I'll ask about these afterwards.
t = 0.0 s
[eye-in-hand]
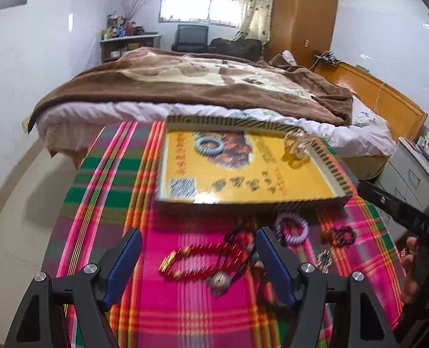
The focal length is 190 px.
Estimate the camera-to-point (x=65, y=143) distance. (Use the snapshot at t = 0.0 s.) 0.526 m
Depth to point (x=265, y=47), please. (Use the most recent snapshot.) 2.213 m
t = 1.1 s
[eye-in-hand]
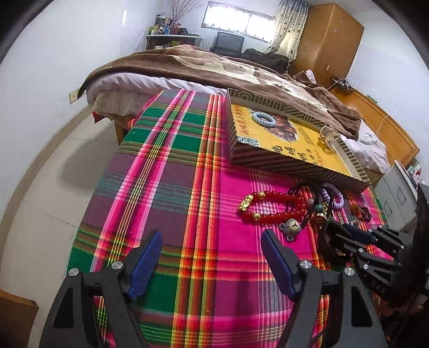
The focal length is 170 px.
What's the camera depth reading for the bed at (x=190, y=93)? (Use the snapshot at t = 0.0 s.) 0.690 m
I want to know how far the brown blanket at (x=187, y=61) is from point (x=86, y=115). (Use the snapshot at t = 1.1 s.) 1.059 m
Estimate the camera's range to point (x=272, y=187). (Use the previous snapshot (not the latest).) 0.302 m
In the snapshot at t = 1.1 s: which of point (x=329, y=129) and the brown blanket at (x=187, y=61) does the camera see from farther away the brown blanket at (x=187, y=61)
